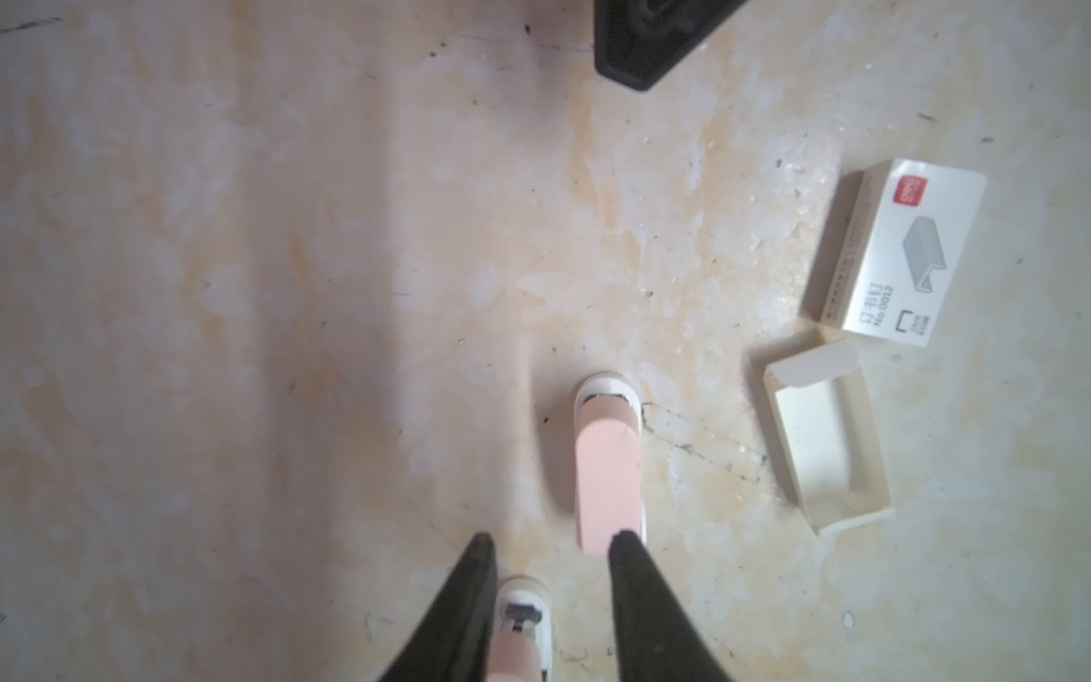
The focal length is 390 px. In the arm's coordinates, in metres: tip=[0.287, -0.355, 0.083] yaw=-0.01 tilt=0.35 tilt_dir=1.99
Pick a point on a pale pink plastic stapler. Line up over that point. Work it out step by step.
Pale pink plastic stapler: at (608, 466)
Where the gripper would land: (575, 432)
Error right in the image ≈ 0.014 m
Error up in the image ≈ 0.005 m (measured parallel to the ground, though from here the point appears below the landing spot)
Image right, in the arm's axes = (cos(yaw), sin(yaw)) = (cos(-0.01), sin(-0.01)) = (1.000, -0.010)
Image up, in the arm's axes = (-sin(yaw), cos(yaw)) = (0.010, 1.000)
Move = error right × image right + error up × image up = 0.014 × (1.000, -0.010) + 0.005 × (0.010, 1.000) = (0.014, 0.005) m
Target = tip + move = (0.287, -0.355) + (0.014, 0.005) = (0.301, -0.350) m
Distance to move = √(0.014² + 0.005²) = 0.015 m
Lined up already (within 0.02 m)? 0.015 < 0.02, so yes
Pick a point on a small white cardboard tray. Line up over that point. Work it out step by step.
Small white cardboard tray: at (827, 436)
Where the gripper would land: (575, 432)
Error right in the image ≈ 0.102 m
Error up in the image ≈ 0.004 m
Image right, in the arm's axes = (cos(yaw), sin(yaw)) = (cos(-0.01), sin(-0.01)) = (1.000, -0.010)
Image up, in the arm's axes = (-sin(yaw), cos(yaw)) = (0.010, 1.000)
Move = error right × image right + error up × image up = 0.102 × (1.000, -0.010) + 0.004 × (0.010, 1.000) = (0.102, 0.003) m
Target = tip + move = (0.287, -0.355) + (0.102, 0.003) = (0.389, -0.352) m
Distance to move = √(0.102² + 0.003²) = 0.102 m
Lined up already (within 0.02 m)? 0.102 ≥ 0.02, so no
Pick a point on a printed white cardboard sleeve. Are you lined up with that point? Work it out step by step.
Printed white cardboard sleeve: at (904, 253)
Where the gripper would land: (575, 432)
Error right in the image ≈ 0.111 m
Error up in the image ≈ 0.071 m
Image right, in the arm's axes = (cos(yaw), sin(yaw)) = (cos(-0.01), sin(-0.01)) = (1.000, -0.010)
Image up, in the arm's axes = (-sin(yaw), cos(yaw)) = (0.010, 1.000)
Move = error right × image right + error up × image up = 0.111 × (1.000, -0.010) + 0.071 × (0.010, 1.000) = (0.112, 0.070) m
Target = tip + move = (0.287, -0.355) + (0.112, 0.070) = (0.399, -0.285) m
Distance to move = √(0.112² + 0.070²) = 0.132 m
Lined up (within 0.02 m)? 0.132 ≥ 0.02, so no
